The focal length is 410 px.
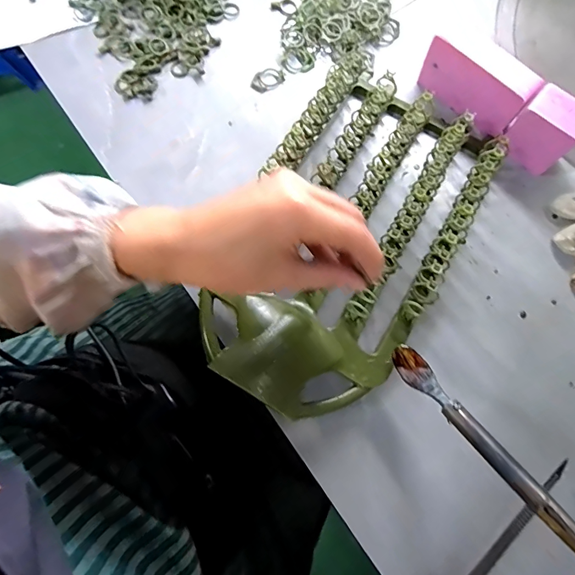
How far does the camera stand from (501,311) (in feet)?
1.238

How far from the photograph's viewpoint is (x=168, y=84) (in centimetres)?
43.7

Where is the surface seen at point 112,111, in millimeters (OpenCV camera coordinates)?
(-188, -190, 434)

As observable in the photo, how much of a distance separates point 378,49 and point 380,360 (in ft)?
1.140

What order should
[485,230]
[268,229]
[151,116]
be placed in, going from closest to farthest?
[268,229] < [485,230] < [151,116]

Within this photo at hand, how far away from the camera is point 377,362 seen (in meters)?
0.339

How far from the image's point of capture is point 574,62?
39.3cm

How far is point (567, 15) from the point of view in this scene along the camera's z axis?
441 millimetres

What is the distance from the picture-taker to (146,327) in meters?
0.507

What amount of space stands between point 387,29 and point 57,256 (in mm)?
421

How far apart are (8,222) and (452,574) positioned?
0.407m

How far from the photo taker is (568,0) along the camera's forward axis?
43.4 cm

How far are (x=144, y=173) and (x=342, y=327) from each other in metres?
0.258

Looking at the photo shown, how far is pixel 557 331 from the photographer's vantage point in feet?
1.219

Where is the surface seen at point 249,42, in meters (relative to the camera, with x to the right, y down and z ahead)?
(-0.042, -0.277, 0.441)

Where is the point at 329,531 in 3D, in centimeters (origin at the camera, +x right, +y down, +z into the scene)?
(10.6, 60.1, 104.6)

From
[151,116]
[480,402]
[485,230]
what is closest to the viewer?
[480,402]

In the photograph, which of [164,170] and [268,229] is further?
[164,170]

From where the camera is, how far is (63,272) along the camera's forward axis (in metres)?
0.240

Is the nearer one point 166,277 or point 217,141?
point 166,277

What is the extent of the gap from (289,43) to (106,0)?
0.219m

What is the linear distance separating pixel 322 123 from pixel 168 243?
0.230m

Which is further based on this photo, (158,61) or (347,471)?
(158,61)
